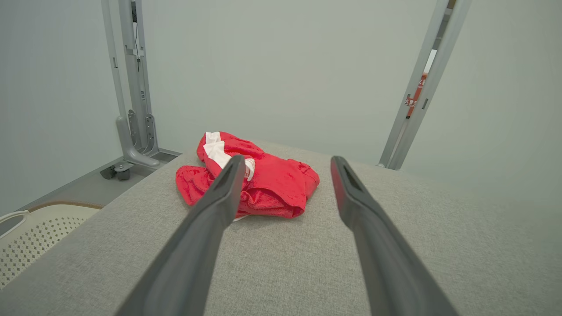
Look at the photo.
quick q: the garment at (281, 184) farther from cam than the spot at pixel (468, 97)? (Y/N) N
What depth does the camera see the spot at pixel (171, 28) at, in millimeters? approximately 777 mm
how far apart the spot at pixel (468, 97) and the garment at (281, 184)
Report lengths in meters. approximately 0.712 m
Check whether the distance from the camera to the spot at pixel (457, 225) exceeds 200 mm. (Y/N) Y
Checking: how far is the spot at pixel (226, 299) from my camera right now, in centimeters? approximately 20.7 cm
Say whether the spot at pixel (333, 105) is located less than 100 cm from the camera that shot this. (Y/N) Y
